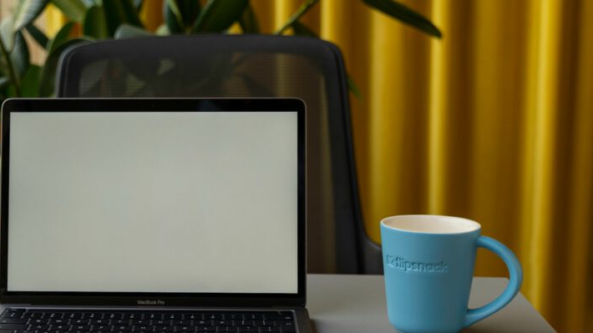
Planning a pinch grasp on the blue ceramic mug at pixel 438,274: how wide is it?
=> 0.117 metres
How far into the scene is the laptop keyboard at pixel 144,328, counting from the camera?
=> 1.140 metres
